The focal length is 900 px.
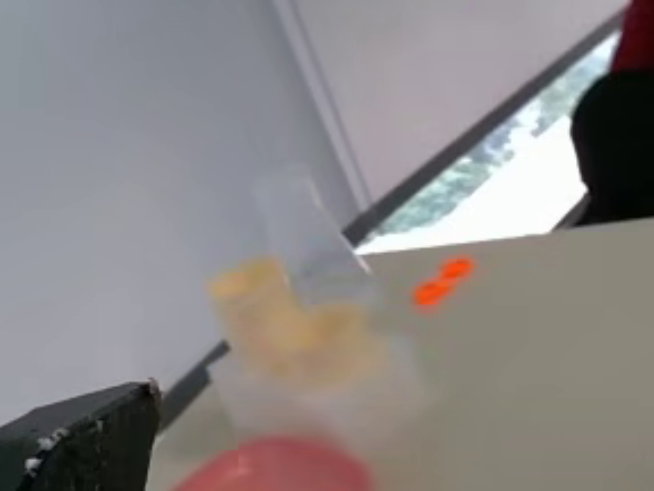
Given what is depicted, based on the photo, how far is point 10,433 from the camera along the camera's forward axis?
7.8cm

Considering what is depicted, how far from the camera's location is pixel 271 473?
0.50 metres

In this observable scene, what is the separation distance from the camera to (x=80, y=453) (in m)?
0.08

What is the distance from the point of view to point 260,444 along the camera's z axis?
1.689ft
